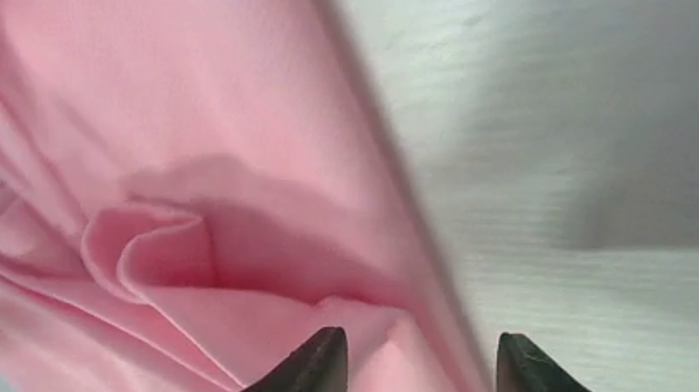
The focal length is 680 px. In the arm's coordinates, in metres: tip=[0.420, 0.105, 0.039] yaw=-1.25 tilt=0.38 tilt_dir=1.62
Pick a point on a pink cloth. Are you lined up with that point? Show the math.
Pink cloth: pixel (146, 189)
Where the gripper would land: (469, 248)
Error right in the picture ≈ -0.100 m
Error up in the picture ≈ -0.007 m (measured parallel to the ground, though from here the point appears above the landing spot)
Picture right, in the arm's axes = (cos(yaw), sin(yaw)) = (cos(-1.25), sin(-1.25)) = (0.315, -0.949)
Picture up, in the arm's axes = (-sin(yaw), cos(yaw)) = (0.949, 0.315)
Move = error right × picture right + error up × picture up = -0.100 × (0.315, -0.949) + (-0.007) × (0.949, 0.315) = (-0.038, 0.093) m
Goal = tip + move = (0.420, 0.105) + (-0.038, 0.093) = (0.382, 0.198) m
Length of the move = √((-0.038)² + 0.093²) = 0.100 m
Lined up (within 0.02 m)? 0.100 ≥ 0.02, so no
